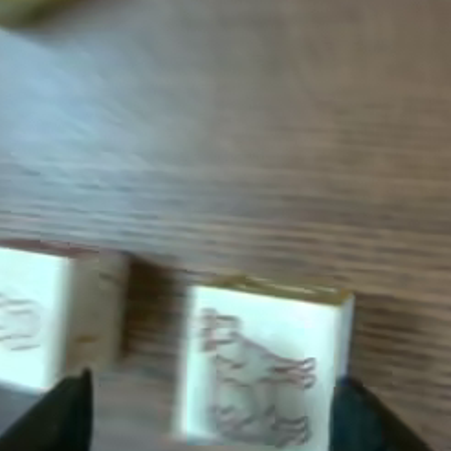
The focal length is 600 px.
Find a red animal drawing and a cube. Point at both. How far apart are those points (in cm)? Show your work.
Red animal drawing: at (259, 382), depth ≈ 11.3 cm
Cube: at (266, 329), depth ≈ 11.3 cm
Difference in the image plane ≈ 1.0 cm
Depth difference = 11.3 − 11.3 = 0.0 cm
Straight-line distance = √(difference in the image plane² + depth difference²) = √(1.0² + 0.0²) = 1.0 cm
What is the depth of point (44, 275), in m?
0.13
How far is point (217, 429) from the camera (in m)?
0.12
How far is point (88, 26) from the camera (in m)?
0.17
